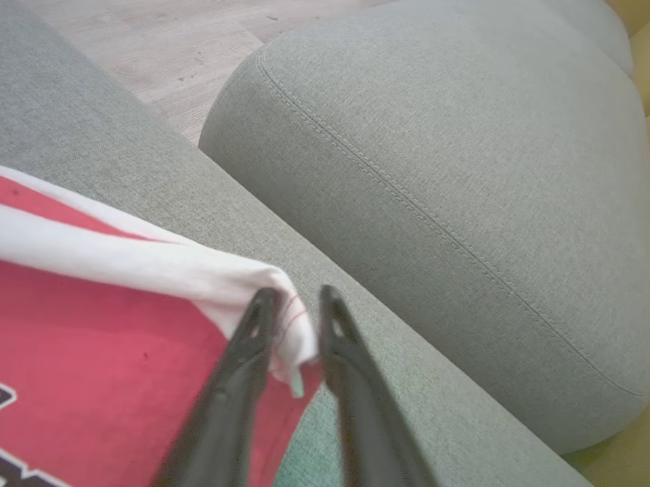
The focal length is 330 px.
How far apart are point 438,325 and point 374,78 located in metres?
0.26

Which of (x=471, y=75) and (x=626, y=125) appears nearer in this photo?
(x=471, y=75)

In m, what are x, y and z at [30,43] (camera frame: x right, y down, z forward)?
(-0.190, -0.131, 0.202)

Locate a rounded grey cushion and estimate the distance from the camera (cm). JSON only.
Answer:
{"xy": [466, 168], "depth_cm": 34.1}

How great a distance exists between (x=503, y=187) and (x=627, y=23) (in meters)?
2.21

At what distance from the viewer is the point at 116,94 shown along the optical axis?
0.21 m

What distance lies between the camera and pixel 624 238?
399 millimetres

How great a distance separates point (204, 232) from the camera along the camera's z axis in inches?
7.24

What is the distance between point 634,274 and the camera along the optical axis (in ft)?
1.21

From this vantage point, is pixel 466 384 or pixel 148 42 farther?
pixel 148 42

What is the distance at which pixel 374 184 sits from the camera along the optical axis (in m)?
0.33

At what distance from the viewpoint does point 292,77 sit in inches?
13.64

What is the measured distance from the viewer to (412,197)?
0.32 meters

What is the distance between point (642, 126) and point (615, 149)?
28.8 centimetres

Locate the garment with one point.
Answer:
(26, 304)

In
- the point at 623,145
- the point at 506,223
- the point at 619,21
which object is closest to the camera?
the point at 506,223

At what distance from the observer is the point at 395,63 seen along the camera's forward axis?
397 millimetres

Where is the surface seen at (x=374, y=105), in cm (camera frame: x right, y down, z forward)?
(4.7, -13.6, 34.6)

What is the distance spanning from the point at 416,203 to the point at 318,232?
0.311 feet
